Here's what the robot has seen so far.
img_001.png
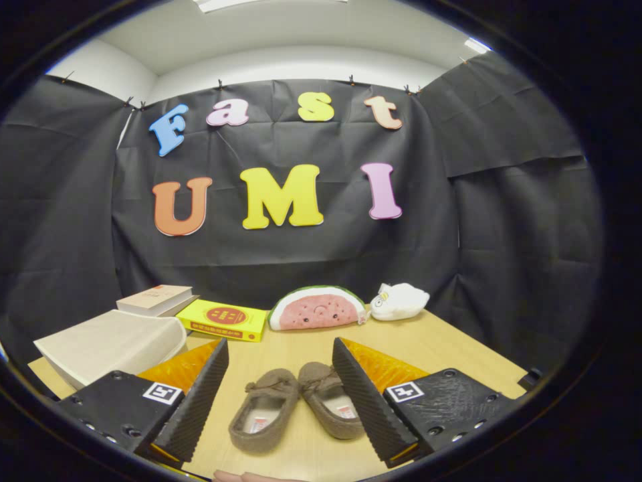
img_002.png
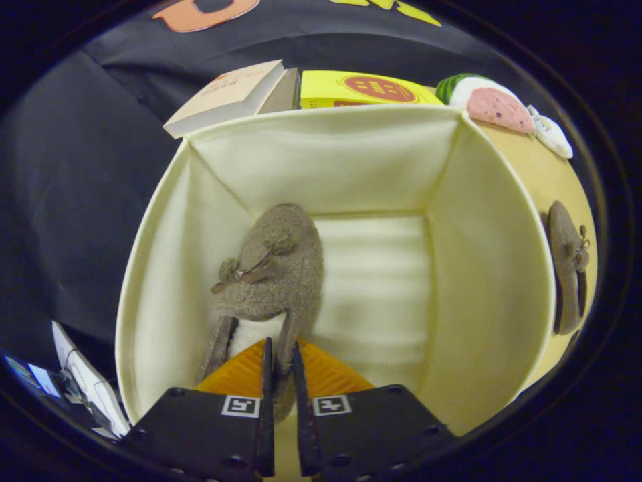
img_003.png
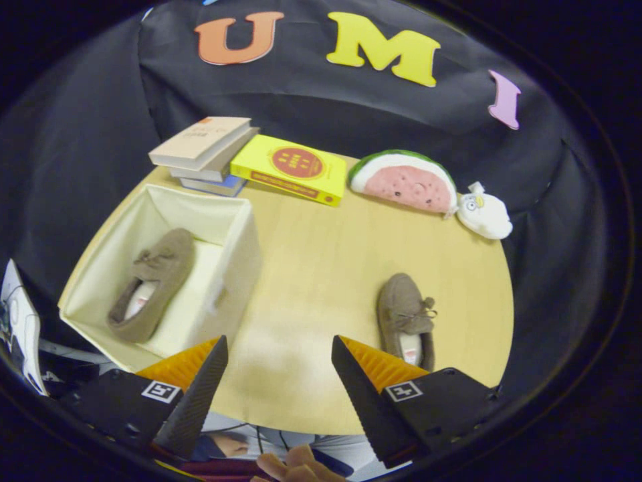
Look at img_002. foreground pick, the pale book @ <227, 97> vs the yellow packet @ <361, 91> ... The pale book.
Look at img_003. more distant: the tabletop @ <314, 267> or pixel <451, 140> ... Pixel <451, 140>.
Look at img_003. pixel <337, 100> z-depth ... 0.581m.
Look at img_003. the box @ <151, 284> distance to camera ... 0.259m.
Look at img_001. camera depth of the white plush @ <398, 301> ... 0.580m.
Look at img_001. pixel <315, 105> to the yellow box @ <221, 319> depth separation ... 0.437m.
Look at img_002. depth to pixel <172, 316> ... 0.101m.
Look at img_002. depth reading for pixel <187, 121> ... 0.240m.
